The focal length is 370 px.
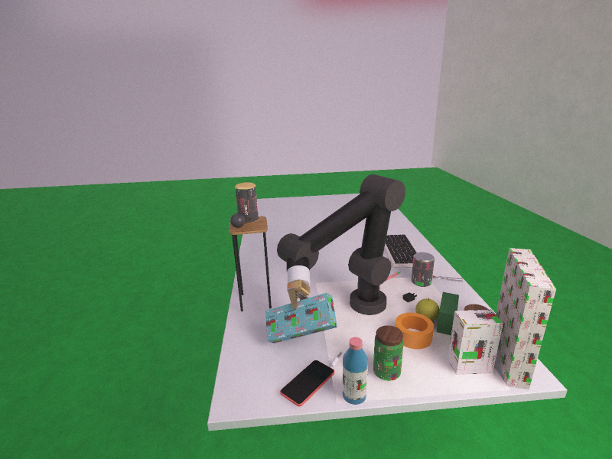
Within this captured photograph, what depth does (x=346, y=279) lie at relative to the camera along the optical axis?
1.44 m

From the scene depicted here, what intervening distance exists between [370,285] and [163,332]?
1469mm

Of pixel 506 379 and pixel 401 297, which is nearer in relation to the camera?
pixel 506 379

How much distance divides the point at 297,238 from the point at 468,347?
0.57 meters

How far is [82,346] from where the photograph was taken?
205.9 cm

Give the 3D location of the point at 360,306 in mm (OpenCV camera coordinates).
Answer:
(179, 251, 1213)

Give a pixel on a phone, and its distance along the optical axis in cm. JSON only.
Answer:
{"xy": [307, 382], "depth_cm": 95.0}

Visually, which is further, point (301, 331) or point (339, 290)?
point (339, 290)

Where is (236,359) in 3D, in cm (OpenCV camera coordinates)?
(-19.6, 36.8, 104.8)

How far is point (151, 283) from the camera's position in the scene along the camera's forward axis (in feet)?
8.77

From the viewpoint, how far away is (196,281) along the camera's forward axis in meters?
2.68

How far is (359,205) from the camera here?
3.689 feet

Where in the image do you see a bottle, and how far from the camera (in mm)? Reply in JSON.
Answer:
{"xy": [355, 372], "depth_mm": 856}

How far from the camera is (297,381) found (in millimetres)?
956

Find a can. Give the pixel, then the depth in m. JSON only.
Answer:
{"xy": [247, 201], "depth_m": 1.173}

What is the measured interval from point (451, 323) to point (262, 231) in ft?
2.08

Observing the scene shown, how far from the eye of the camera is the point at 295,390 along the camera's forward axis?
0.93 m

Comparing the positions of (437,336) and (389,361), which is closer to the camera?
(389,361)

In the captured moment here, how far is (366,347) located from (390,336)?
0.17 metres

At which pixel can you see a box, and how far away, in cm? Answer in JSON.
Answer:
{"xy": [474, 341], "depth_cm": 92.9}

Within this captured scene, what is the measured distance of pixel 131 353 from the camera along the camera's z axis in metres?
2.00
